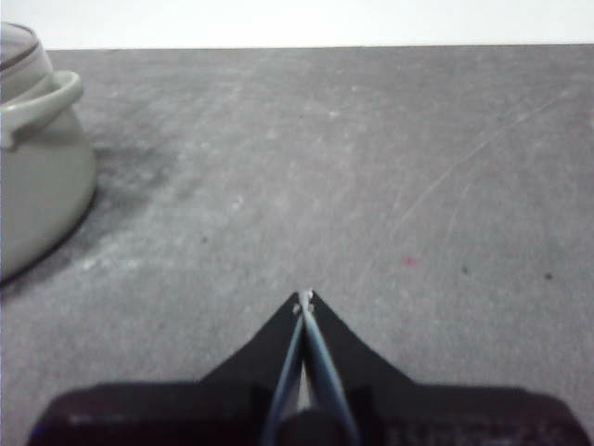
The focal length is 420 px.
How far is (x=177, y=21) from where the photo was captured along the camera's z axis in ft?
2.456

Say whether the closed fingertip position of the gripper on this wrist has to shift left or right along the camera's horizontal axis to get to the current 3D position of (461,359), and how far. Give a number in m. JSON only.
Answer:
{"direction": "right", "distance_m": 0.088}

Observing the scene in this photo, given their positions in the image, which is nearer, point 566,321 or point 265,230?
point 566,321

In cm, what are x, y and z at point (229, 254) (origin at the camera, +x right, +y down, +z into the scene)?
(-5.7, 2.5, 31.8)

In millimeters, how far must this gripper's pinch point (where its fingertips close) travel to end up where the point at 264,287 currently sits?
158

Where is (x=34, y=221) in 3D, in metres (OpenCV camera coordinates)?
(-0.186, 0.000, 0.290)

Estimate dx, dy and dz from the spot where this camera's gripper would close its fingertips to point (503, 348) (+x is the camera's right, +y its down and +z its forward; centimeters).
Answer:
(11.2, 4.6, 10.4)

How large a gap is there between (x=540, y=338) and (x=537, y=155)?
0.703 feet

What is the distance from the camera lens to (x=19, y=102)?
268 millimetres

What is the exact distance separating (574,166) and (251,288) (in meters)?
0.304

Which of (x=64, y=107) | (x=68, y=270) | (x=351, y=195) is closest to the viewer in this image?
(x=64, y=107)

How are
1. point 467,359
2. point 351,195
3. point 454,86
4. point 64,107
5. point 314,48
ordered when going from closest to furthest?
point 467,359, point 64,107, point 351,195, point 454,86, point 314,48

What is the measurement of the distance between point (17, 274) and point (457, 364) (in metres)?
0.313

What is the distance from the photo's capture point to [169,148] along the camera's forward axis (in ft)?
1.515

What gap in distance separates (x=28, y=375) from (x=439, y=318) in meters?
0.246

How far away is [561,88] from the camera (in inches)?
20.11

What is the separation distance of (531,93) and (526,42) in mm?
208

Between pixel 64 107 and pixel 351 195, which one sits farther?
pixel 351 195

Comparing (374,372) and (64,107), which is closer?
(374,372)

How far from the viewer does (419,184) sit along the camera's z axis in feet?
1.213

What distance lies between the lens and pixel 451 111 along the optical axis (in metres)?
0.482

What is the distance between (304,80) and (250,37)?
0.692 feet

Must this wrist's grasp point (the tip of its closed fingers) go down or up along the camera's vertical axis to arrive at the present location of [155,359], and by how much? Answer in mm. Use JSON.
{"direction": "down", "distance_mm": 55}

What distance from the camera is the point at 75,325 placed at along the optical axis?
0.272 m

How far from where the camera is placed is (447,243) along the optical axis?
0.307 meters

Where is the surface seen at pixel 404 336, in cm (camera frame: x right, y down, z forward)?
(5.9, 6.8, 24.8)

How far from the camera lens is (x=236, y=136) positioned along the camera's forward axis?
0.476 meters
